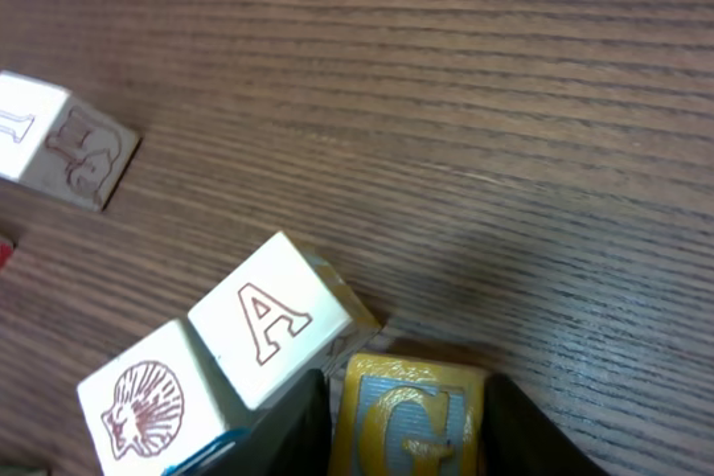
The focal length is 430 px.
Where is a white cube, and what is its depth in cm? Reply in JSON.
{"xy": [66, 147], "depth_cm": 13.4}
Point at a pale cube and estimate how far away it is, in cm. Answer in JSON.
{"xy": [160, 402], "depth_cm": 9.7}
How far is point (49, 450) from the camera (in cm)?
13.0
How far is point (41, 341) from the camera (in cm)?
14.1
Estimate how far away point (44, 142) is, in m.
0.128
